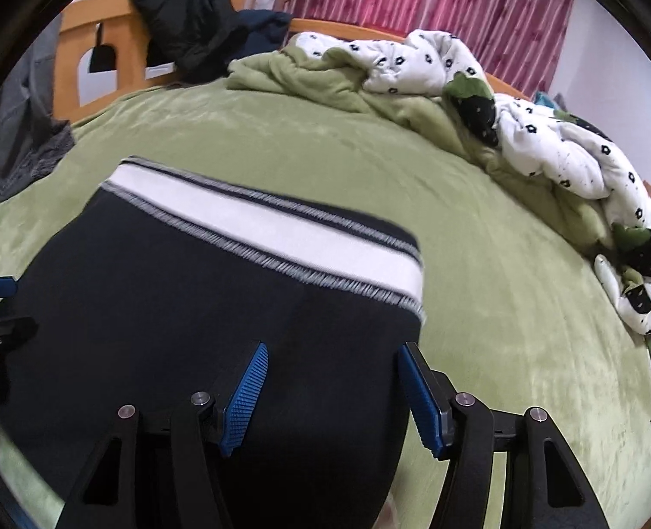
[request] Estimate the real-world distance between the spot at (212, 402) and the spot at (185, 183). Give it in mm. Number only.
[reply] 175
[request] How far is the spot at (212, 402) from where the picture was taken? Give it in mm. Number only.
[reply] 69
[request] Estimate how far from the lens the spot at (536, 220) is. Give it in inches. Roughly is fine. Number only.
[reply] 17
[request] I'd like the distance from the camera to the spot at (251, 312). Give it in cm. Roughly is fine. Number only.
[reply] 13
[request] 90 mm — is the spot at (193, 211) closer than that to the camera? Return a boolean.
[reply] false
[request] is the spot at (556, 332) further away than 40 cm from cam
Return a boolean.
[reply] false
